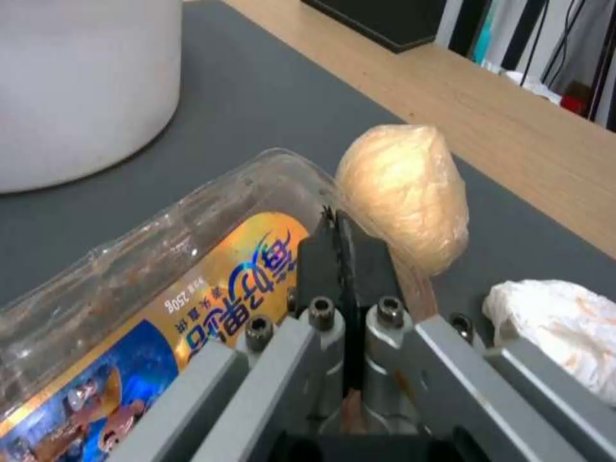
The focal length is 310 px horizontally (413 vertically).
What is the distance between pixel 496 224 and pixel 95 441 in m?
0.256

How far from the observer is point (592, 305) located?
0.499ft

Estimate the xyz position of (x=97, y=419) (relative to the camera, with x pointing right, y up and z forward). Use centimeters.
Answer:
(-6.9, -4.7, 10.2)

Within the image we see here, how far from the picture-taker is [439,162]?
0.164 metres

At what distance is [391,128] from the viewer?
0.180 metres

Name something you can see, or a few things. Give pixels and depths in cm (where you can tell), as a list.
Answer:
- crumpled tissue (558, 327): 14.8 cm
- tray (160, 283)

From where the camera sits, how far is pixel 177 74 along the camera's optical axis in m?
0.243

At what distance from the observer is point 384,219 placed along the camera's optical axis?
6.66 inches

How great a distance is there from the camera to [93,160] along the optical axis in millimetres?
197

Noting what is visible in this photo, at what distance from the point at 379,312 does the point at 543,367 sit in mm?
40

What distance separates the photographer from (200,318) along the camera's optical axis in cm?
12.5

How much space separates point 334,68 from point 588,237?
27.5cm

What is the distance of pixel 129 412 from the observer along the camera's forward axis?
0.347 feet

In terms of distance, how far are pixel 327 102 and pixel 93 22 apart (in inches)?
7.93

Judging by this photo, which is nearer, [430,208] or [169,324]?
[169,324]

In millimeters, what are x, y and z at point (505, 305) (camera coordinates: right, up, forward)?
(101, -30, 159)

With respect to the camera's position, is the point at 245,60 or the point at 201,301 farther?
the point at 245,60

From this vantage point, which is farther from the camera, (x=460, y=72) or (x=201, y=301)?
(x=460, y=72)
